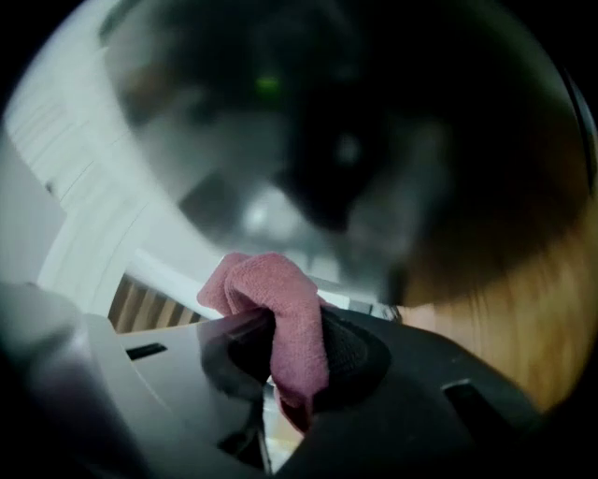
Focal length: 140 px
Q1. What's the depth of point (x=263, y=293) in this frame?
A1. 0.083 meters from the camera.

